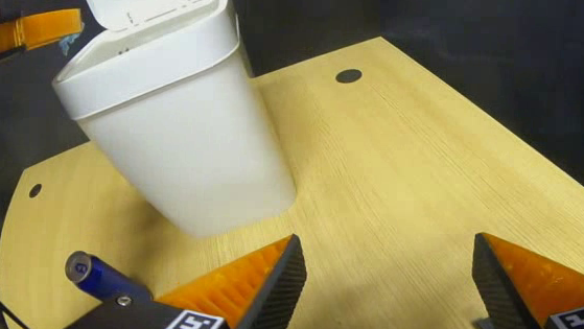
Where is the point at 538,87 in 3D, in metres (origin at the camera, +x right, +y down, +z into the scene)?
(0.545, -0.178, 0.580)

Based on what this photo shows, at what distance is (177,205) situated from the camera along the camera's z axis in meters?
0.376

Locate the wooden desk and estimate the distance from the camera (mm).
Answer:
(391, 166), 421 mm

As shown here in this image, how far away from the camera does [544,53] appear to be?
0.514 meters

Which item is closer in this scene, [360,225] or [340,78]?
[360,225]

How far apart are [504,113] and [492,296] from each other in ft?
2.553

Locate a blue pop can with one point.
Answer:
(97, 273)

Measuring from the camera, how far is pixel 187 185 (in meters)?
0.356

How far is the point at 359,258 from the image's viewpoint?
0.341 m

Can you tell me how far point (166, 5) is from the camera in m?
0.378

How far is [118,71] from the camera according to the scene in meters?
0.246

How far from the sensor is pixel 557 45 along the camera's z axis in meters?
0.476

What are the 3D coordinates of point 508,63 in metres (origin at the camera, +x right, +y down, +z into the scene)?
(0.478, -0.246, 0.600)

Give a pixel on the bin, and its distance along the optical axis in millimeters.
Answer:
(182, 135), 307 millimeters

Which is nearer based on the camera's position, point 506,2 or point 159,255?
point 159,255

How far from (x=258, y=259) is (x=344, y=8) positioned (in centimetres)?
61.5

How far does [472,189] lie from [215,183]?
291mm

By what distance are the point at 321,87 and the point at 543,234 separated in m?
0.473

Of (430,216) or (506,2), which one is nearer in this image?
(430,216)

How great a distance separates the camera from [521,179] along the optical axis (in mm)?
330
